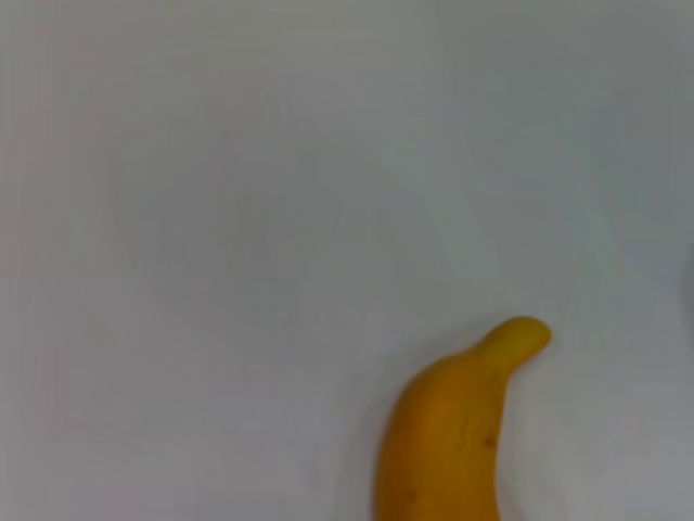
How far off is point <269, 36> from whoever took this picture, in inches? -> 12.3 inches.
Give me the depth of point <72, 28>. Measure in inches. -> 12.4 inches.
Depth of point <265, 118> from the viewer, in inches? -> 11.7 inches.
Between point <364, 17> and point <72, 28>, how far is it, in inches? -> 5.4 inches.
From the camera, how far is point <399, 24>, in inches? -> 12.5 inches.
